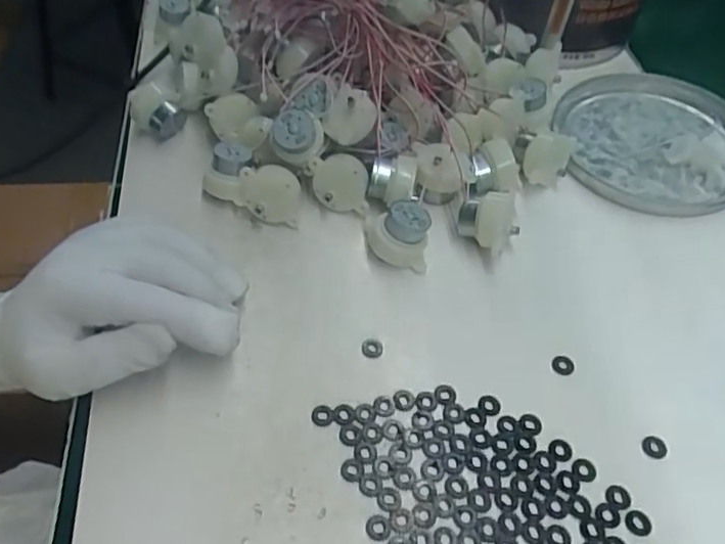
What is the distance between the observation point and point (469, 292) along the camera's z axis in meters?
0.347

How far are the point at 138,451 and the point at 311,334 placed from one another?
0.333 feet

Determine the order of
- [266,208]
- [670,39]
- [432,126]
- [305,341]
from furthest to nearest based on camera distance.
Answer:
[670,39] > [432,126] > [266,208] > [305,341]

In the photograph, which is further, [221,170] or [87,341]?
[221,170]

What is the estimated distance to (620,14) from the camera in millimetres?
451

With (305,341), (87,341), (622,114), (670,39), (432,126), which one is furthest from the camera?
(670,39)

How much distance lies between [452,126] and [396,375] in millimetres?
170

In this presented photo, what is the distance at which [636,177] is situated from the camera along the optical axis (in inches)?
15.98

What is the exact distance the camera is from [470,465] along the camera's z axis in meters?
0.282

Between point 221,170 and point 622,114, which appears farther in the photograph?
point 622,114

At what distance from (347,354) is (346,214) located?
0.095 metres

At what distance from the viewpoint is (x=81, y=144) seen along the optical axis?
1.554 meters

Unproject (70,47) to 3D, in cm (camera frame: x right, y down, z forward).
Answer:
(-65.0, -49.9, 132.0)

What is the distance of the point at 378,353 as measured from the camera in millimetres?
312

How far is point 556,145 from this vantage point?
0.378 metres

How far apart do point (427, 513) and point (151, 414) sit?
13.3cm

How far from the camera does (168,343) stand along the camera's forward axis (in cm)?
26.9

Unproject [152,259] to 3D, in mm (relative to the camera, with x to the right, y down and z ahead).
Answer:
(-102, -6, 292)

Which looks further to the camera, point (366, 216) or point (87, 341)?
point (366, 216)

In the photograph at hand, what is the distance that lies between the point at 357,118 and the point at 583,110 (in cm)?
18.5

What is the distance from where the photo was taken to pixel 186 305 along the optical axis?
28.2 centimetres

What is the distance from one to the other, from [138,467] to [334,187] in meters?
0.185

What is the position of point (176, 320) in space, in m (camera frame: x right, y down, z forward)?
(-0.086, 0.022, 0.277)
